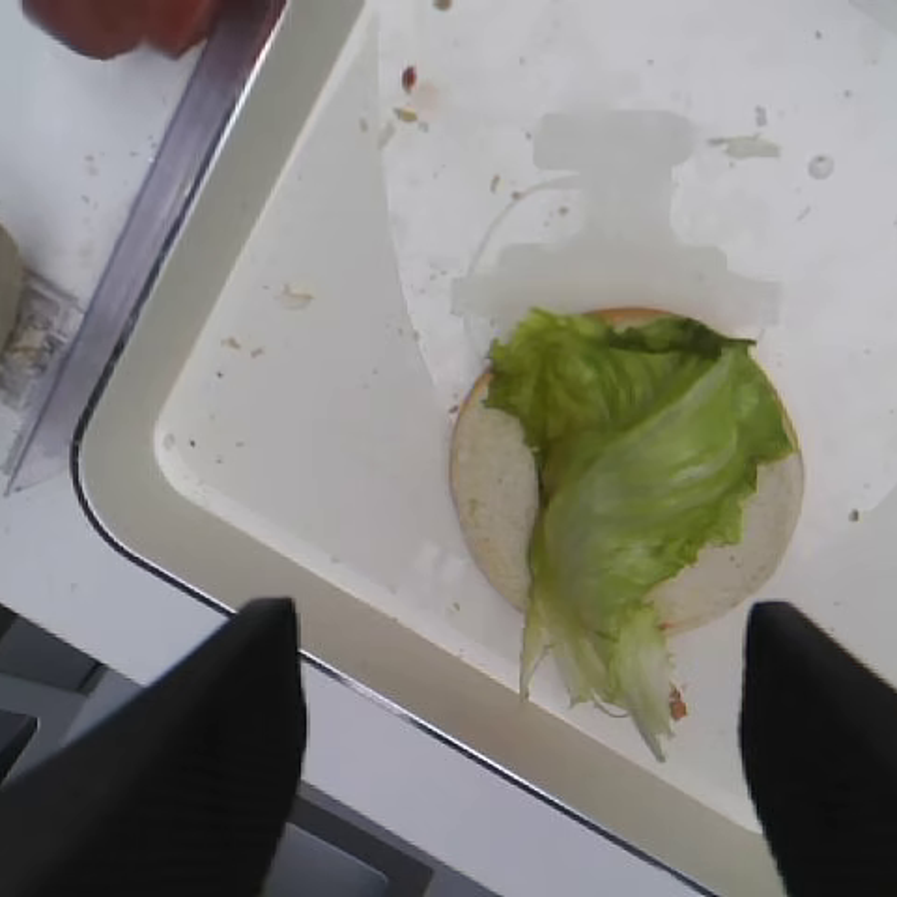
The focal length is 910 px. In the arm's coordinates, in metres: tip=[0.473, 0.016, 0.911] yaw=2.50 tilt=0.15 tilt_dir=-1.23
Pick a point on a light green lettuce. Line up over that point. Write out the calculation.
Light green lettuce: at (641, 468)
Spot straight below the gripper: (577, 428)
Error right in the image ≈ 0.016 m
Error up in the image ≈ -0.006 m
Image right, in the arm's axes = (cos(yaw), sin(yaw)) = (cos(2.50), sin(2.50)) = (-0.801, 0.598)
Image up, in the arm's axes = (-sin(yaw), cos(yaw)) = (-0.598, -0.801)
Move = error right × image right + error up × image up = 0.016 × (-0.801, 0.598) + (-0.006) × (-0.598, -0.801) = (-0.009, 0.014) m
Goal = tip + move = (0.473, 0.016) + (-0.009, 0.014) = (0.464, 0.030) m
Length of the move = √((-0.009)² + 0.014²) = 0.017 m
Lined up already (within 0.02 m)? 0.017 < 0.02, so yes
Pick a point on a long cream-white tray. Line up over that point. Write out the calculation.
Long cream-white tray: at (277, 393)
Spot straight below the gripper: (577, 428)
Error right in the image ≈ -0.087 m
Error up in the image ≈ -0.001 m
Image right, in the arm's axes = (cos(yaw), sin(yaw)) = (cos(2.50), sin(2.50)) = (-0.801, 0.598)
Image up, in the arm's axes = (-sin(yaw), cos(yaw)) = (-0.598, -0.801)
Move = error right × image right + error up × image up = -0.087 × (-0.801, 0.598) + (-0.001) × (-0.598, -0.801) = (0.070, -0.051) m
Goal = tip + move = (0.473, 0.016) + (0.070, -0.051) = (0.543, -0.035) m
Length of the move = √(0.070² + (-0.051)²) = 0.087 m
Lined up already (within 0.02 m)? 0.087 ≥ 0.02, so no
